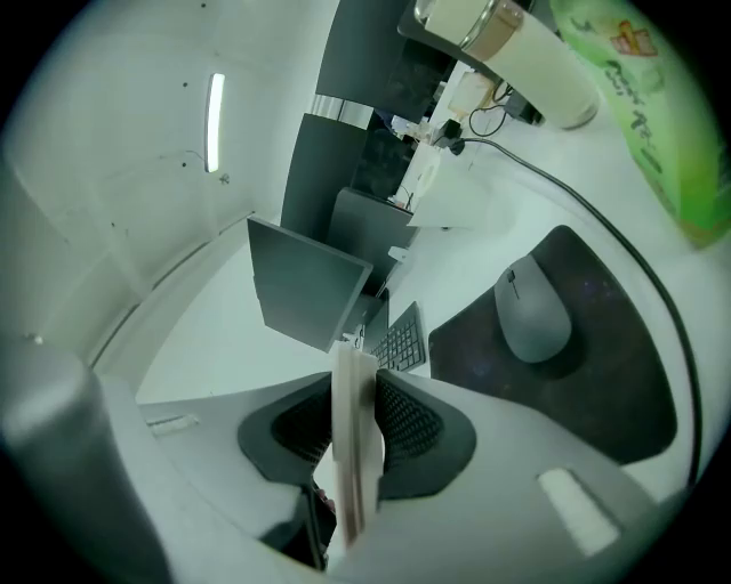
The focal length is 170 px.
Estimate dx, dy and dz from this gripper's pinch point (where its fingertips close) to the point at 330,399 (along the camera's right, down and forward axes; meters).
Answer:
(-0.014, 0.011, -0.017)

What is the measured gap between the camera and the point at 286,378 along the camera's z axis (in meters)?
1.531

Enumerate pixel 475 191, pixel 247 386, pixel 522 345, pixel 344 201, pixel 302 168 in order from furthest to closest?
pixel 247 386 > pixel 302 168 > pixel 344 201 > pixel 475 191 > pixel 522 345

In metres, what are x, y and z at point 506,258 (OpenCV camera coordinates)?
(0.174, -0.040, 0.178)

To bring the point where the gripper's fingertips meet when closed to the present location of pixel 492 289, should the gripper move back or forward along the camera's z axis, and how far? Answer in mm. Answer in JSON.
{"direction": "forward", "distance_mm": 75}

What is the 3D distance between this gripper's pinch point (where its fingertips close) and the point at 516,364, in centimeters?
14.9

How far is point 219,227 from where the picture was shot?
2543 millimetres

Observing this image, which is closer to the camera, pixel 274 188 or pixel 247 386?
pixel 247 386

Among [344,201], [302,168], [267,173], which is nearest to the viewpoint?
[344,201]

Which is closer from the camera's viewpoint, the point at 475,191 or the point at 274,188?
the point at 475,191

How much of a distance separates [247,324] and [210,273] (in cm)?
115.5

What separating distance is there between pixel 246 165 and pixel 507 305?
385.1cm

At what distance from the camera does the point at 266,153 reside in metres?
2.186

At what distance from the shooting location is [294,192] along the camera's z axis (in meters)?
0.524

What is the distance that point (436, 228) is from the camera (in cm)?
37.4

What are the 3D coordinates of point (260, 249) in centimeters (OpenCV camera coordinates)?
(-26.4, -10.3, 38.8)

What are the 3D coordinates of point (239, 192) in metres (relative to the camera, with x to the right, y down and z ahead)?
(-2.385, -1.849, 2.554)

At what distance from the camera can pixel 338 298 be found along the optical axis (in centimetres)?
45.0

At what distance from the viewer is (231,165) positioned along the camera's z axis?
6.745ft

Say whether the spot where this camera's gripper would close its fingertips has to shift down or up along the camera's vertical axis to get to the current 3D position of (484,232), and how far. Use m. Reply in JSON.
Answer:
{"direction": "up", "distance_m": 0.141}

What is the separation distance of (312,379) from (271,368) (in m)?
1.884

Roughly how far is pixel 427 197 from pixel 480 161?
0.161 meters

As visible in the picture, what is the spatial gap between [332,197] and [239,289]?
7.051ft

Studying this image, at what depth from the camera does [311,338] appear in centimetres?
66.7

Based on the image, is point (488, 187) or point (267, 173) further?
point (267, 173)

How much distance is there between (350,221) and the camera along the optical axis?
45.2cm

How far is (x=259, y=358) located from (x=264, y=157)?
10.167 feet
